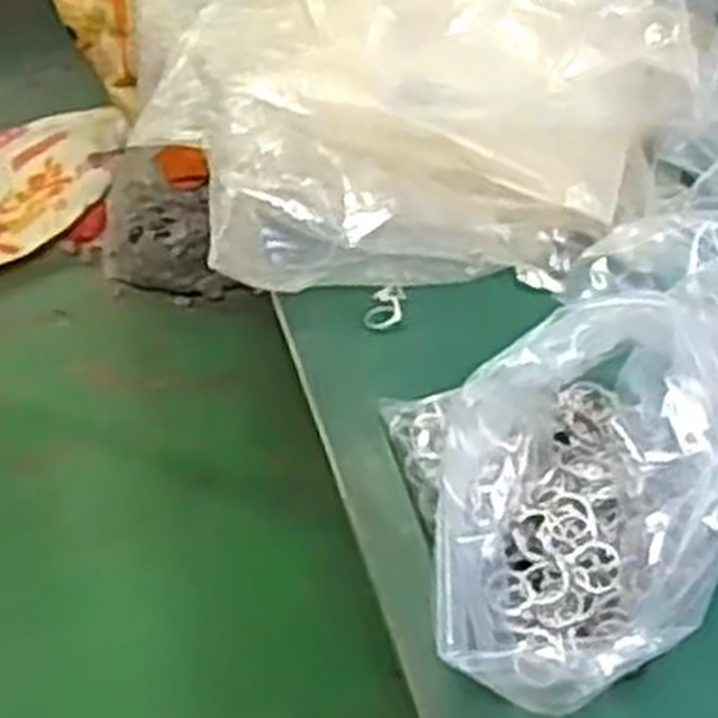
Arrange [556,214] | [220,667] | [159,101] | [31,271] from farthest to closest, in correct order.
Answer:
[31,271]
[220,667]
[159,101]
[556,214]

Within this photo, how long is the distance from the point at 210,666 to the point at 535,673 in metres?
0.91

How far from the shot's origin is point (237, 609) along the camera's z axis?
1.37 meters

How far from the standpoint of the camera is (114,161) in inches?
72.68

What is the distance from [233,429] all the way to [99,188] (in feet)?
1.87

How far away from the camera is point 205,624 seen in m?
1.36

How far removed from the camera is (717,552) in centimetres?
44.3

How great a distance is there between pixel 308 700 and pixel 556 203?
0.79 m

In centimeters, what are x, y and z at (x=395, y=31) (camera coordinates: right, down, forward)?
(2.7, -24.1, 85.7)

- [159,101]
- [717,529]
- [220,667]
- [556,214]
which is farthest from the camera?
[220,667]

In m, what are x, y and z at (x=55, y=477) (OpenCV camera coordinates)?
(-0.383, 0.148, 1.517)

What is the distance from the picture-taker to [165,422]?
4.994 ft

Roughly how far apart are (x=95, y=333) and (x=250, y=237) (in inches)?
43.01

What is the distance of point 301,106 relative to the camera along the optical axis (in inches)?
26.53

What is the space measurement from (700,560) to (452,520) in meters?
0.10

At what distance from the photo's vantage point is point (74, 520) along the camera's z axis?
4.836ft

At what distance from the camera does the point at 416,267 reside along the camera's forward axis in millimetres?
667

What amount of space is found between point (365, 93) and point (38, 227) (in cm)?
127.1

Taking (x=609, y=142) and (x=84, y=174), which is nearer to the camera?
(x=609, y=142)

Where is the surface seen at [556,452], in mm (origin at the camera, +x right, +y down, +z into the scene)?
(88, 41, 524)

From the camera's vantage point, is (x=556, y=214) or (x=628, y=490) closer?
(x=628, y=490)

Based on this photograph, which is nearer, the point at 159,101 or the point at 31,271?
the point at 159,101

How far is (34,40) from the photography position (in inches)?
104.83
